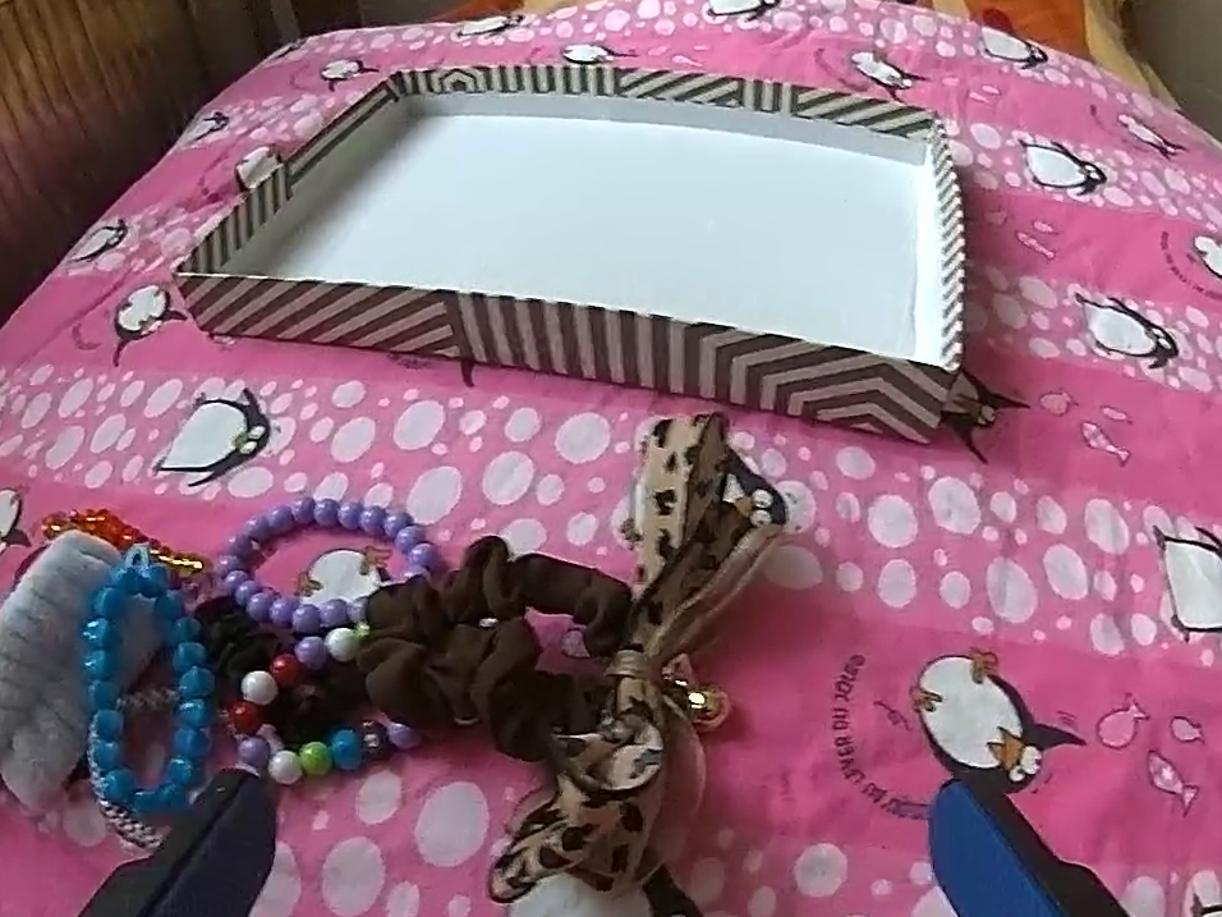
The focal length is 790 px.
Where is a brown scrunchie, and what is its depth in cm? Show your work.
Position in the image: (451, 650)
Edge pixels: (462, 725), (515, 556)
Size in the image = √((515 − 462)² + (725 − 556)²) = 177 px
Real size ≈ 4.5 cm
Distance from the camera = focal length × real size ÷ size in the image = 790 × 4.5 ÷ 177 = 20.1 cm
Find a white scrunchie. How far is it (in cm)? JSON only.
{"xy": [24, 707], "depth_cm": 18.9}
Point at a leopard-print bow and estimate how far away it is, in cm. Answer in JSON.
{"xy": [635, 770], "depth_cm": 15.8}
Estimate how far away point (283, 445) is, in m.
0.284
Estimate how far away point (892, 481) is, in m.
0.254
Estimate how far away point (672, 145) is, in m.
0.394
